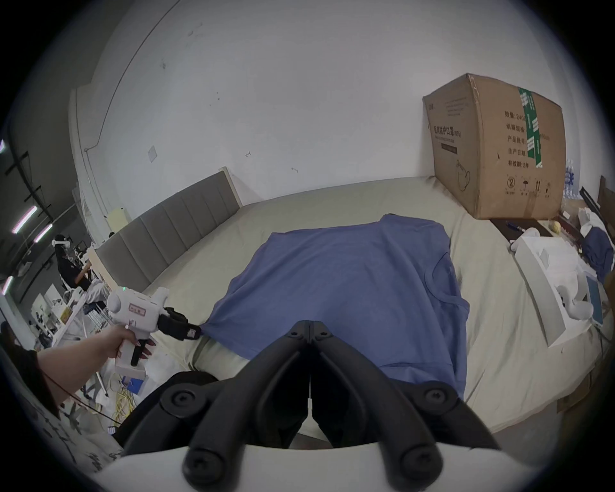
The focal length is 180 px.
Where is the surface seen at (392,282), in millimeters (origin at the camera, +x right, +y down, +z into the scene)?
(189, 81, 372)

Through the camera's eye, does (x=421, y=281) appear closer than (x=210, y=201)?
Yes

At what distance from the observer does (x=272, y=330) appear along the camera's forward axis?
1.197 feet

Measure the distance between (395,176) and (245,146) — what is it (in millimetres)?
1095

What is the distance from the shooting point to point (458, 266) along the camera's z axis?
0.34 m

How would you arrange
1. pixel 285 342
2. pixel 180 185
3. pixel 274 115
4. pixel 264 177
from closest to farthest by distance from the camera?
pixel 285 342 → pixel 274 115 → pixel 264 177 → pixel 180 185

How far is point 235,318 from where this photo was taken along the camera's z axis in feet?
1.38

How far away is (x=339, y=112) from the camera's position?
902 mm

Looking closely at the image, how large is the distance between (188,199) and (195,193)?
0.241ft

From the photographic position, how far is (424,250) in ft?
1.34

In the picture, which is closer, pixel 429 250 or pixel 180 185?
pixel 429 250

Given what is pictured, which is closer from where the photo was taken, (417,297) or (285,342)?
(285,342)

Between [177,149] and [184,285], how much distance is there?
63.05 inches

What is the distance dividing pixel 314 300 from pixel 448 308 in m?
0.29

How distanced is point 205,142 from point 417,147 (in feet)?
5.40

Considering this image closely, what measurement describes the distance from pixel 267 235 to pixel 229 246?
20.5 centimetres

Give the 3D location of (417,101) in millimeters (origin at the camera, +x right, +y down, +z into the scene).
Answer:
(635, -834, 700)

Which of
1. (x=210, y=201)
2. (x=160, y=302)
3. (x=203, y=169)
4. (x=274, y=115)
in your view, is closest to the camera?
(x=160, y=302)

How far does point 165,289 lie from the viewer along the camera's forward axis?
0.33 metres

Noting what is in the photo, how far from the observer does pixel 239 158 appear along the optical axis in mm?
1285

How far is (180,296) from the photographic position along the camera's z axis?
1.911 feet

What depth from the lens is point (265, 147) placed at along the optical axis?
1.18 meters

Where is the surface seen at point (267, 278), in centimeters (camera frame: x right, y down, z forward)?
(-11.7, 9.5, 52.4)
